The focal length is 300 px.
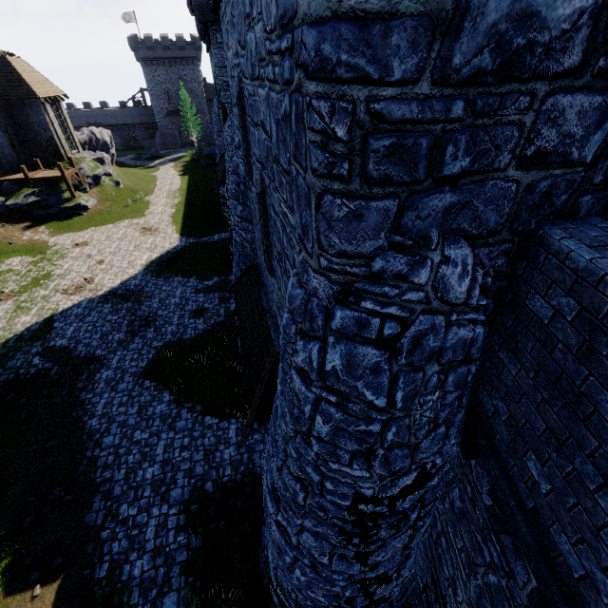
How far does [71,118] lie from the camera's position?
57.6 meters

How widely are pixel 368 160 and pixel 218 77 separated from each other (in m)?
20.0

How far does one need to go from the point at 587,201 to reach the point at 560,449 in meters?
2.37

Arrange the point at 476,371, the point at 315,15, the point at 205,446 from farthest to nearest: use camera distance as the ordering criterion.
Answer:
1. the point at 205,446
2. the point at 476,371
3. the point at 315,15

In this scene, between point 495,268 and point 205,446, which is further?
point 205,446

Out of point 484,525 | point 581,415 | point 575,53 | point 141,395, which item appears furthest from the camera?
point 141,395

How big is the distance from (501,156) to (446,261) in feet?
2.99

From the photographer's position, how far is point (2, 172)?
29.6 meters

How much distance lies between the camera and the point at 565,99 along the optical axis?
231 centimetres

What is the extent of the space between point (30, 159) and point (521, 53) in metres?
44.3

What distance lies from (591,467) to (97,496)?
45.1 feet

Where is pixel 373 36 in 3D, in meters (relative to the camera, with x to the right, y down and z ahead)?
(0.42, -1.60, 1.82)

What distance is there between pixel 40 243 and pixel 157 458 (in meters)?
24.8

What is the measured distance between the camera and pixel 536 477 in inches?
118

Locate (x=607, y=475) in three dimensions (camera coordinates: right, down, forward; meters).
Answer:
(2.27, 1.28, 2.27)

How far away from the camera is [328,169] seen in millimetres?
2373

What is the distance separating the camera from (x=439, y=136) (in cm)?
223

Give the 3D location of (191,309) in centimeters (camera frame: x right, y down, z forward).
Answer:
(-707, 33, 1909)

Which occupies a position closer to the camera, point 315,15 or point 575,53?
point 315,15

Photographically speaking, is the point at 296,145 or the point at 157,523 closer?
the point at 296,145

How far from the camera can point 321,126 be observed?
2.26 m

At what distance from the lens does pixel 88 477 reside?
11188 mm

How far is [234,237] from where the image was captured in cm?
1135
